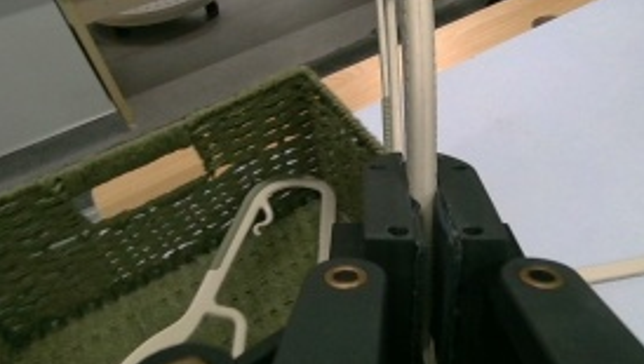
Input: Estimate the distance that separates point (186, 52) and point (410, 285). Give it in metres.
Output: About 1.780 m, straight-line.
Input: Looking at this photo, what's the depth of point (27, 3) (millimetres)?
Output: 1194 mm, roughly.
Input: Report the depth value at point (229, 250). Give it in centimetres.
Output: Looks like 33.7 cm.
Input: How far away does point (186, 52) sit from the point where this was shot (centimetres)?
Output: 173.7 cm.
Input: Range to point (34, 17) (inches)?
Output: Roughly 47.9 in.
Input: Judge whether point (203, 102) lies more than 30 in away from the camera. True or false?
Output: True.
